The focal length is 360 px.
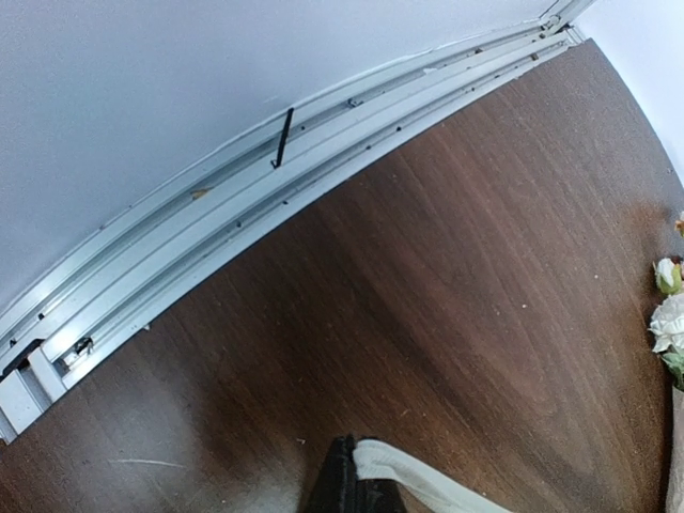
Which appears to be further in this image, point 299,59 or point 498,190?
point 498,190

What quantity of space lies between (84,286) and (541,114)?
32.4cm

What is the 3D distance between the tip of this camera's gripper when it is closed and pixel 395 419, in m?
0.063

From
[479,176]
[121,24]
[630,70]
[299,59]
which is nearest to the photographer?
[121,24]

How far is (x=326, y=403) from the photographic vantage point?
0.143 m

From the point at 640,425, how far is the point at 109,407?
36.5cm

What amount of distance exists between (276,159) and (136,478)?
7.13 inches

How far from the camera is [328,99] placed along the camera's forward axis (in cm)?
22.8

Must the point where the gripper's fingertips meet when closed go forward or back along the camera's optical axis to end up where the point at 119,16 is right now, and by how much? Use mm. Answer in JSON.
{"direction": "back", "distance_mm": 22}

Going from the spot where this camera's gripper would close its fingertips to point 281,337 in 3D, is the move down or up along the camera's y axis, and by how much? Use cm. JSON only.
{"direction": "up", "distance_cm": 2.5}

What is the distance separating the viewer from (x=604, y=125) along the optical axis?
278mm

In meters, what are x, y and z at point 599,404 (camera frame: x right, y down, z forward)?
(0.174, 0.096, 0.199)

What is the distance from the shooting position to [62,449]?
3.97 inches

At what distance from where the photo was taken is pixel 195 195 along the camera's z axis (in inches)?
7.29

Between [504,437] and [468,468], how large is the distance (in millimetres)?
28

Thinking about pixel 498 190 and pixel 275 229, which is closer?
pixel 275 229

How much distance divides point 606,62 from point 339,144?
0.420 meters

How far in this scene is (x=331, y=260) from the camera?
0.512ft

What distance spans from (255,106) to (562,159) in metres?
0.220

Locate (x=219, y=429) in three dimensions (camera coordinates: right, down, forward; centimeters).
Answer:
(-5.2, 6.4, 12.6)

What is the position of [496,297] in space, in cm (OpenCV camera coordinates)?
(7.8, 1.6, 18.2)

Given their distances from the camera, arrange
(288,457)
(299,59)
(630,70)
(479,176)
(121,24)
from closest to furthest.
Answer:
(121,24)
(288,457)
(299,59)
(479,176)
(630,70)

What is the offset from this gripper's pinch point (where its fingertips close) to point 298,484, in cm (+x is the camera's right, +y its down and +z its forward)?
(-2.3, 3.8, 3.8)

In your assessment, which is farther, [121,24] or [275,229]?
[275,229]

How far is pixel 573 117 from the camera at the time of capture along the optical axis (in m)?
0.256

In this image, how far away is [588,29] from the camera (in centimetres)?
35.6

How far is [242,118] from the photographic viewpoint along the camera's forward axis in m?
0.186
